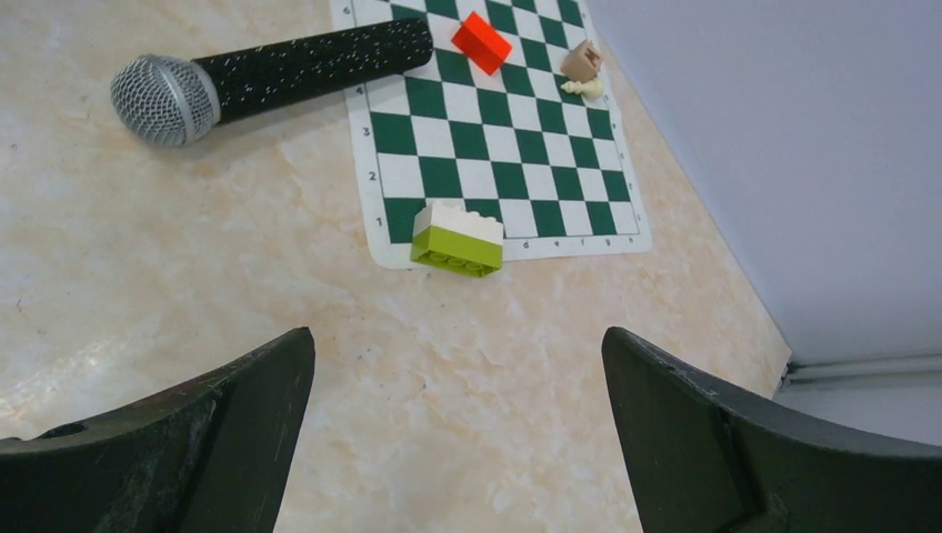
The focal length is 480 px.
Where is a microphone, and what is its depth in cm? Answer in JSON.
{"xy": [178, 97], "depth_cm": 26.7}
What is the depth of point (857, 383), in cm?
61.7
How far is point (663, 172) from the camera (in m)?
0.593
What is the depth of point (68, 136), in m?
0.274
